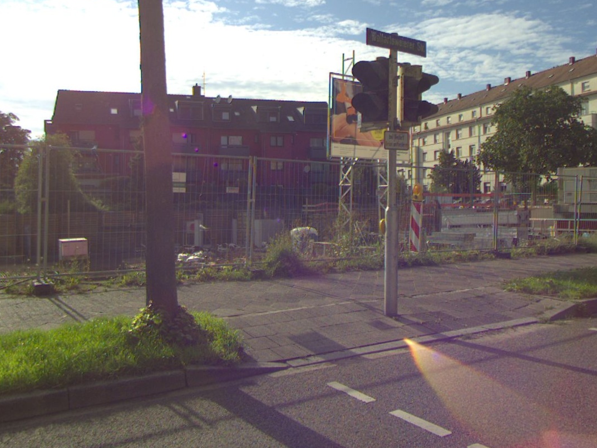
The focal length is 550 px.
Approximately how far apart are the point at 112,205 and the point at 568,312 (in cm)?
4004

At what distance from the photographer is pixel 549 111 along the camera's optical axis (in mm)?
43308

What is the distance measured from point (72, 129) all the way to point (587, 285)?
5784 centimetres

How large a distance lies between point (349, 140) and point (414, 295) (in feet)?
22.6

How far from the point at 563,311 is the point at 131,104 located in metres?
57.7

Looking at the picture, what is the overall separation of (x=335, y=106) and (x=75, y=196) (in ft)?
112

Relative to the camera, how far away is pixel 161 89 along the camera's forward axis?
5.16 m

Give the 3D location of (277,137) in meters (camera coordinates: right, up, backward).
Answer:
(-2.64, 9.94, -65.14)

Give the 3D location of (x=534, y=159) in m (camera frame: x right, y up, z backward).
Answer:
(18.30, 4.92, -44.39)

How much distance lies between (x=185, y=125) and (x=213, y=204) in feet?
54.6

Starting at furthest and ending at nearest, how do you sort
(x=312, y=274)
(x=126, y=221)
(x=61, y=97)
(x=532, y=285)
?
1. (x=61, y=97)
2. (x=126, y=221)
3. (x=312, y=274)
4. (x=532, y=285)

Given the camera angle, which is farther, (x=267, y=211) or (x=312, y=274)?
(x=267, y=211)

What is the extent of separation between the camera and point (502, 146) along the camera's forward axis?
47.5 m

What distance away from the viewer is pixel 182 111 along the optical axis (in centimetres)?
6104

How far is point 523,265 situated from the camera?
11.3m

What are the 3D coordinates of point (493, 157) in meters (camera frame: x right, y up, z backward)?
(16.81, 5.62, -48.99)

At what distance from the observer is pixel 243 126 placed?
64.4 meters

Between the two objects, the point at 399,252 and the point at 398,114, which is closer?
the point at 398,114

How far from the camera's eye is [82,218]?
40844mm

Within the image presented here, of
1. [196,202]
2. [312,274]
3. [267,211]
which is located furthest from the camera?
[267,211]

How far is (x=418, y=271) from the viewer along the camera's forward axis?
1017cm

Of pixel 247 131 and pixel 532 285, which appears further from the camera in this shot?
pixel 247 131

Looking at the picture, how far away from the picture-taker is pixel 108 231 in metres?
42.1
